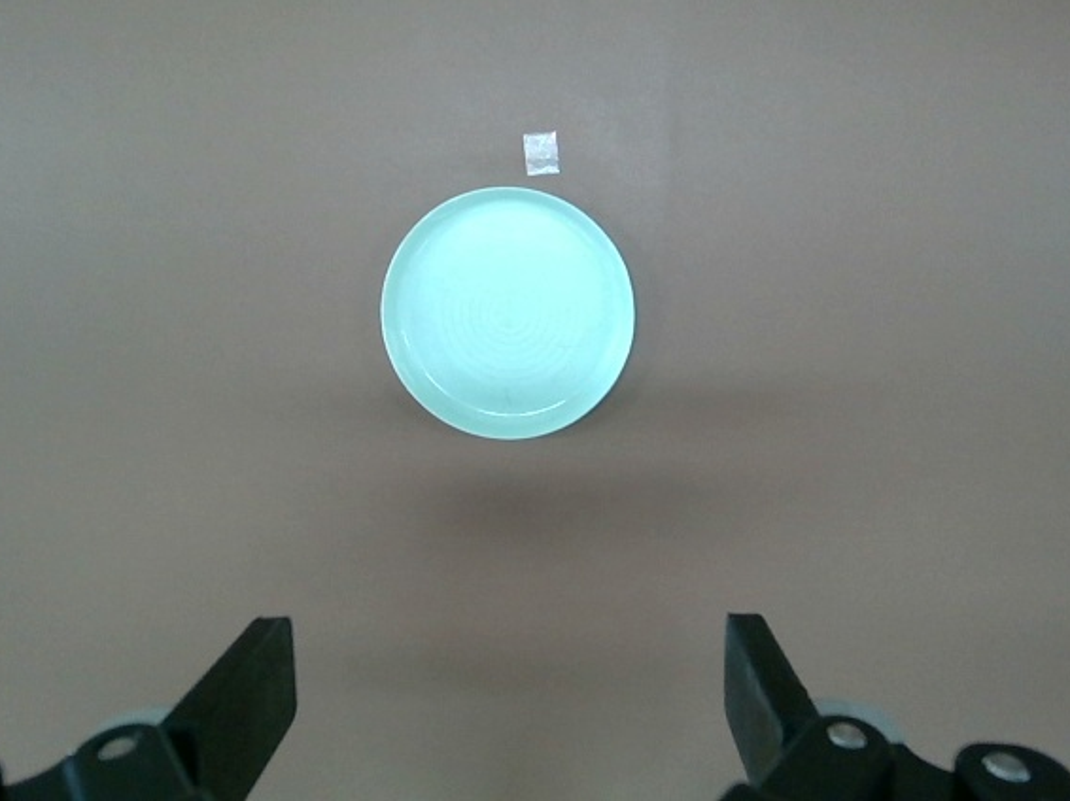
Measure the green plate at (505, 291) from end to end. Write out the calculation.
True size ≈ 18.4 cm
Edges: (418, 224), (596, 402)
Size in pixels = √((596 − 418)² + (402 − 224)²) = 252 px
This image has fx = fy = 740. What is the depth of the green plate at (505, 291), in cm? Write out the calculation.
Distance from the camera = focal length × true size / size in pixels = 740 × 18.4 / 252 = 54.0 cm
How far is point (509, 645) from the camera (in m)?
0.594
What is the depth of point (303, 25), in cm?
51.3
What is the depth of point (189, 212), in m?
0.539
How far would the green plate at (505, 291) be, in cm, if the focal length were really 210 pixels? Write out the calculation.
Distance from the camera = focal length × true size / size in pixels = 210 × 18.4 / 252 = 15.3 cm
